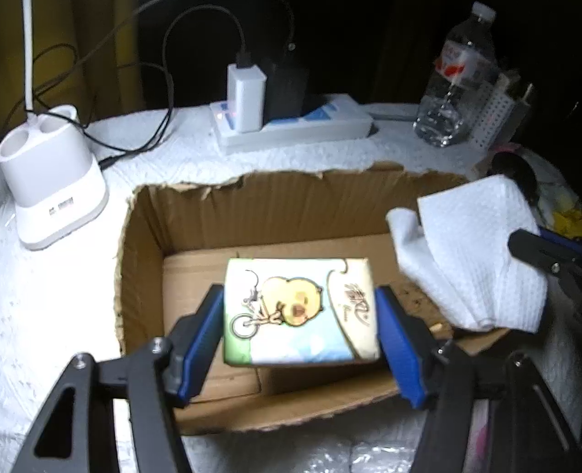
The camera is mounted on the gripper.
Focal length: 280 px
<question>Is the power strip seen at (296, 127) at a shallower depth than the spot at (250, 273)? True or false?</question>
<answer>false</answer>
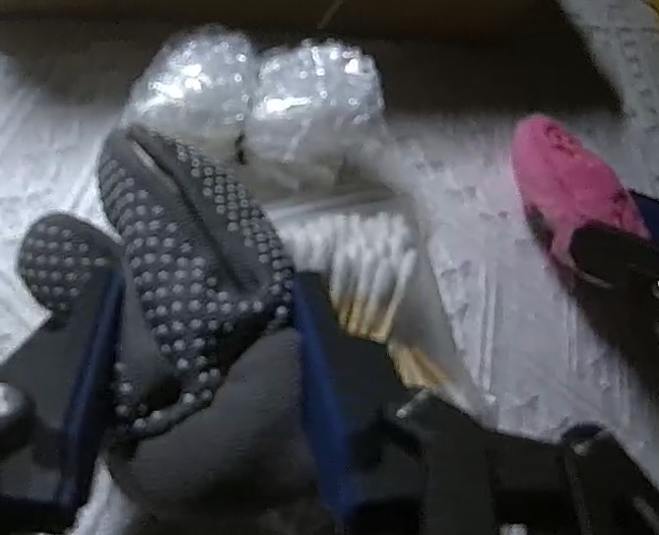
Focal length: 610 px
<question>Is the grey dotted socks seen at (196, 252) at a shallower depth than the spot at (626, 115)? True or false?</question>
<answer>true</answer>
